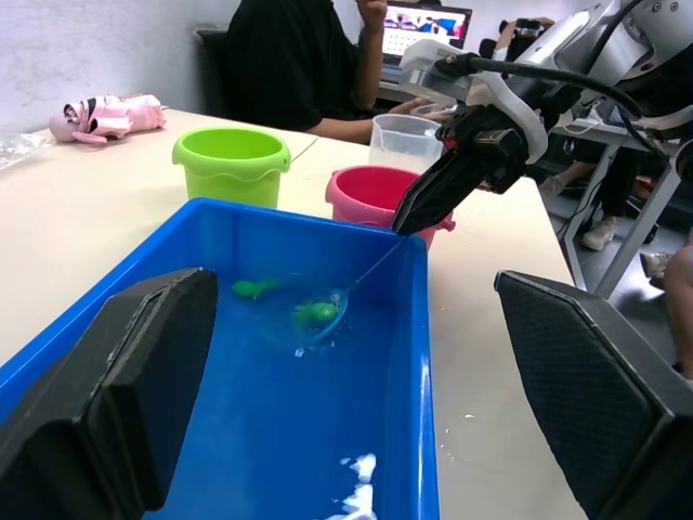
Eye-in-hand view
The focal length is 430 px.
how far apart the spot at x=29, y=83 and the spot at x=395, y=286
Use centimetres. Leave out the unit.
69

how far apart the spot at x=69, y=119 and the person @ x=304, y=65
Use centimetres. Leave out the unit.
54

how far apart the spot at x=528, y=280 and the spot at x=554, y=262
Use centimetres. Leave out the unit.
44

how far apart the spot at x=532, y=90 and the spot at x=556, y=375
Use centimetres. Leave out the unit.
27

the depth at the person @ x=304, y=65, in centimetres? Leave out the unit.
99

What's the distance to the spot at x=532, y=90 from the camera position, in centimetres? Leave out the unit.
29

